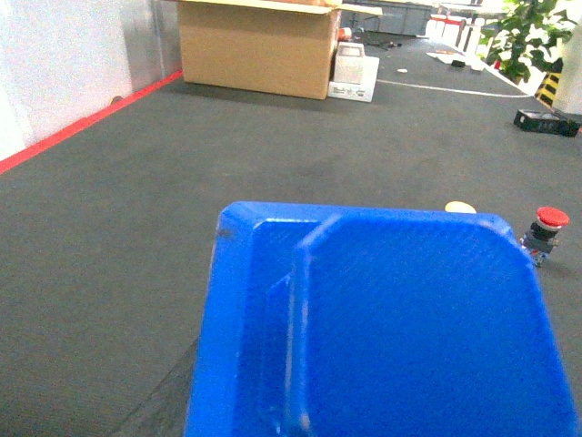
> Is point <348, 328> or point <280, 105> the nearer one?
Point <348, 328>
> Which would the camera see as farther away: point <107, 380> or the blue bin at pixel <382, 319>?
Point <107, 380>
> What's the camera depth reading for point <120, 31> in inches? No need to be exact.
39 inches
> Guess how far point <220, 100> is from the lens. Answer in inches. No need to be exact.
42 inches
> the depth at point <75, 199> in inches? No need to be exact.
23 inches
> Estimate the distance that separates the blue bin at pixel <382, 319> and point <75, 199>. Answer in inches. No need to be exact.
26 inches
